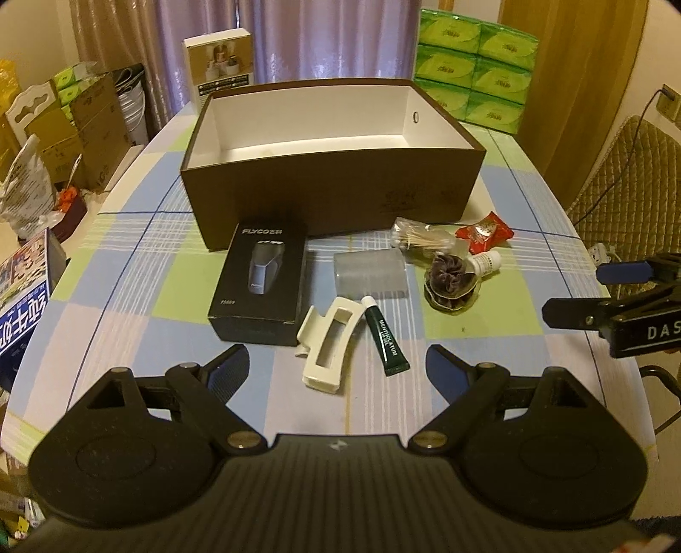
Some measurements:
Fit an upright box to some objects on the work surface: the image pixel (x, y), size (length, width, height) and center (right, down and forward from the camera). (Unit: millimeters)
1. black shaver box: [257, 297], [128, 80, 45], [-75, 4, 312] mm

